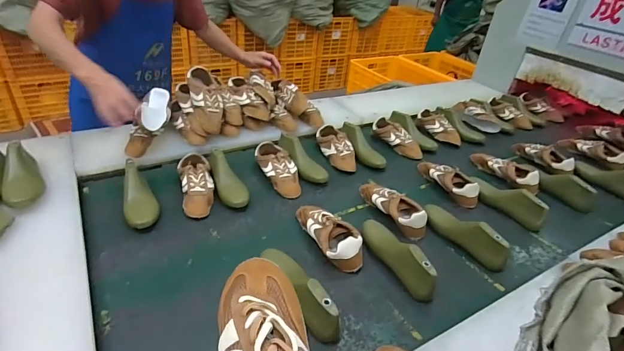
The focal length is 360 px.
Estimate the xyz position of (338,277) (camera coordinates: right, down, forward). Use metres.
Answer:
(0.062, 0.235, 0.837)

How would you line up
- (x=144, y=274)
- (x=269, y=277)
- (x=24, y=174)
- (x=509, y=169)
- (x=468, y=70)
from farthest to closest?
1. (x=468, y=70)
2. (x=509, y=169)
3. (x=24, y=174)
4. (x=144, y=274)
5. (x=269, y=277)

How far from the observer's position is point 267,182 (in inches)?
43.58

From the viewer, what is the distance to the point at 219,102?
1.21 meters

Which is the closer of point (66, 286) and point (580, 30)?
point (66, 286)

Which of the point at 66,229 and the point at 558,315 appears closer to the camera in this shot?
the point at 558,315

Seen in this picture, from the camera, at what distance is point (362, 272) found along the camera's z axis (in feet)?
2.79

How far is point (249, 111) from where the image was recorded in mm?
1288

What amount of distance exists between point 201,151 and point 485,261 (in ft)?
2.95

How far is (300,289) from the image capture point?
2.300ft

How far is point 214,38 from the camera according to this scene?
1.46 m

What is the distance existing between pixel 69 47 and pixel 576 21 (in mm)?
1938

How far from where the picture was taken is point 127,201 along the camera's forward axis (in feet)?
3.06

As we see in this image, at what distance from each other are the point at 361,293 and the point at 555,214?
2.530 feet

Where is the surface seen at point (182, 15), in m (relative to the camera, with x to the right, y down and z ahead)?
(-0.481, -0.598, 1.349)

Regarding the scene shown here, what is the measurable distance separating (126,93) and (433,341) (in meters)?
0.91

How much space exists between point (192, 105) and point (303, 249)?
0.64 meters

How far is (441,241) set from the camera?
3.138 feet

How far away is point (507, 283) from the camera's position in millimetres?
875

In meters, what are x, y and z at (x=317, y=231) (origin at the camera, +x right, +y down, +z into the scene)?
(0.012, 0.137, 0.884)

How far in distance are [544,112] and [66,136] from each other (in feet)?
6.69

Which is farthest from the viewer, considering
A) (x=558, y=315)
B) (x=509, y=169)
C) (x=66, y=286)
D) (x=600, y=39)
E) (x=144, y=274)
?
(x=600, y=39)

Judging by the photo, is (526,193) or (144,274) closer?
(144,274)
